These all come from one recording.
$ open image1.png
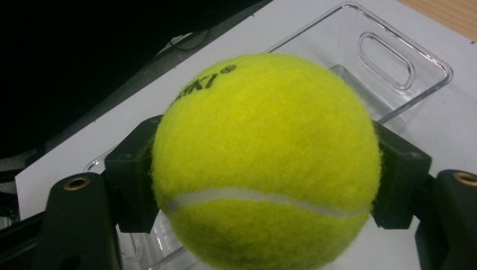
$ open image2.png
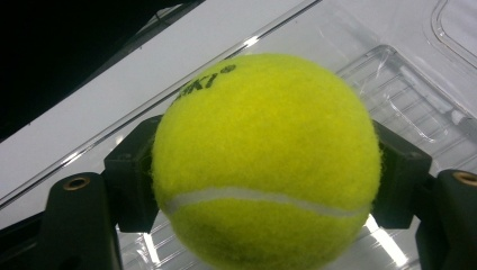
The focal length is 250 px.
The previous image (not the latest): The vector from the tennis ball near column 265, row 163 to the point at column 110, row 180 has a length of 4.7 cm.
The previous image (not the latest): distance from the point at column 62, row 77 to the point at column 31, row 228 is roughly 124.9 cm
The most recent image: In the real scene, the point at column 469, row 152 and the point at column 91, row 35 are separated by 121.8 cm, point to point.
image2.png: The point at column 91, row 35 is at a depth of 100.9 cm.
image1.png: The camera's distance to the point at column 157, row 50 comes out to 124.4 cm.
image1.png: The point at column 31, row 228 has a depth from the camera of 6.3 cm.
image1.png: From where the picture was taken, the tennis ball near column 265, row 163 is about 5.5 cm away.
